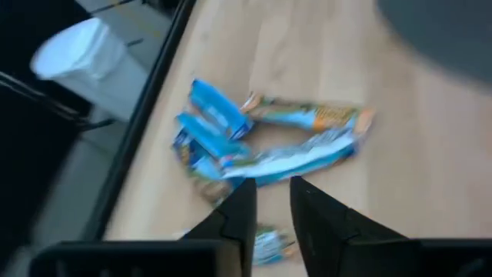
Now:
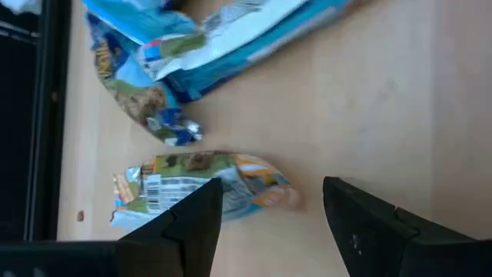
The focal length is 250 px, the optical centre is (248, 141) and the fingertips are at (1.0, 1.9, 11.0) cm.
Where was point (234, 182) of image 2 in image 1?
[273, 239]
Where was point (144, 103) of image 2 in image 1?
[218, 190]
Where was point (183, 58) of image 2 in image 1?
[245, 169]
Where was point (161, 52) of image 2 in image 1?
[232, 164]
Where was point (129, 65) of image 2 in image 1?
[204, 163]
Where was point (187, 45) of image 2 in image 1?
[248, 163]
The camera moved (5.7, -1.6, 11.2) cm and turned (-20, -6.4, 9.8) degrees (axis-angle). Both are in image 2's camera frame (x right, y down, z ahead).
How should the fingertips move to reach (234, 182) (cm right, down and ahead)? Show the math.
Match in image 1: (273, 239)
Lens distortion: small
Corrected for the turn = (273, 239) rotated by (20, 6.4, -9.8) degrees = (308, 141)
Parallax in x = 308 − 234 = 74 px
Pixels from centre = 308 − 248 = 60 px
Depth = (focal length × move right − pixels from centre × move ahead) ÷ parallax = (250 × 5.7 − 60 × 11.2) ÷ 74 = (1425 − 672) ÷ 74 = 753 ÷ 74 = 10.2 cm
Right of the camera = (x − centre x) × depth ÷ focal length = (234 − 248) × 10.2 ÷ 250 = -0.6 cm
Down from the camera = (y − centre y) × depth ÷ focal length = (182 − 141) × 10.2 ÷ 250 = 1.7 cm
From the fingertips = (right, down, depth) − fingertips = (-0.6, 1.7, 10.2) − (1.0, 1.9, 11.0) = (-1.6, -0.2, -0.8) cm
Would the fingertips close on that exact spot? yes
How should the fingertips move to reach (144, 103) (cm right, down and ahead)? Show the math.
Match in image 1: (218, 190)
Lens distortion: small
Corrected for the turn = (218, 190) rotated by (20, 6.4, -9.8) degrees = (248, 104)
Parallax in x = 248 − 144 = 104 px
Pixels from centre = 248 − 248 = 0 px
Depth = (focal length × move right − pixels from centre × move ahead) ÷ parallax = (250 × 5.7 − 0 × 11.2) ÷ 104 = (1425 − 0) ÷ 104 = 1425 ÷ 104 = 13.7 cm
Right of the camera = (x − centre x) × depth ÷ focal length = (144 − 248) × 13.7 ÷ 250 = -5.7 cm
Down from the camera = (y − centre y) × depth ÷ focal length = (103 − 141) × 13.7 ÷ 250 = -2.1 cm
From the fingertips = (right, down, depth) − fingertips = (-5.7, -2.1, 13.7) − (1.0, 1.9, 11.0) = (-6.7, -4.0, 2.7) cm
Would the fingertips close on that exact spot? no
